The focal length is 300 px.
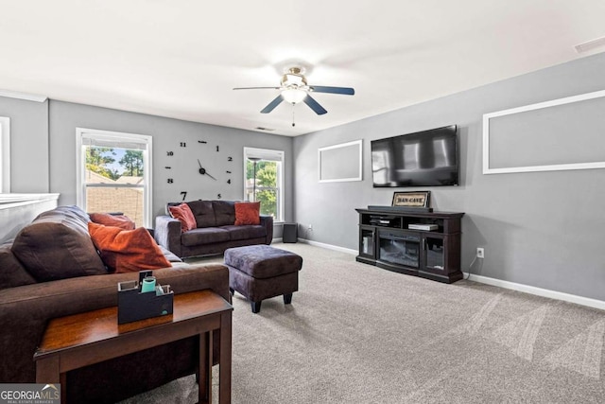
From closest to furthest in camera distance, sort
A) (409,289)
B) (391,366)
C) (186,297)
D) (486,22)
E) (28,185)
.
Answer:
(186,297)
(391,366)
(486,22)
(409,289)
(28,185)

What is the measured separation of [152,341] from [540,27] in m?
3.45

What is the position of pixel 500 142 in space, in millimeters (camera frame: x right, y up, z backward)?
(2355, 708, -3514)

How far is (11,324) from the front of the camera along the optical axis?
114 centimetres

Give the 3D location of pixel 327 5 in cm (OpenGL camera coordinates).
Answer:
(18, 144, -216)

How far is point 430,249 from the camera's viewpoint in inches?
152

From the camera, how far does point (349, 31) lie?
2.50 meters

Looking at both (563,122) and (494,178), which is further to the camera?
(494,178)

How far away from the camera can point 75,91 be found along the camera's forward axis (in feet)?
12.9

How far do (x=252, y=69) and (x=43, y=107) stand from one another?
10.8 ft

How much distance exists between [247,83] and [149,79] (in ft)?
3.74

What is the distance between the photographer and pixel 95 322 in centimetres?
118

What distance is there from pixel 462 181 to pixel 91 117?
18.2 feet

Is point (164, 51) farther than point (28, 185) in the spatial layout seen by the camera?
No

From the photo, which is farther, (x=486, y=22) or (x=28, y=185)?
(x=28, y=185)

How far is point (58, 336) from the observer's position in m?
1.06

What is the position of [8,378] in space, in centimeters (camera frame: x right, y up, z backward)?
(-115, -69, -116)

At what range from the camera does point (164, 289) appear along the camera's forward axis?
1.38 m

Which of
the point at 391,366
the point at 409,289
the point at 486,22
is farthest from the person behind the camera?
the point at 409,289

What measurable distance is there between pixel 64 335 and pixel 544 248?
405cm

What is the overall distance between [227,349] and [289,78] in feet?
8.68

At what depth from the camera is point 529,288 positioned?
3.27 m

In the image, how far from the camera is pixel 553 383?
1.71 metres
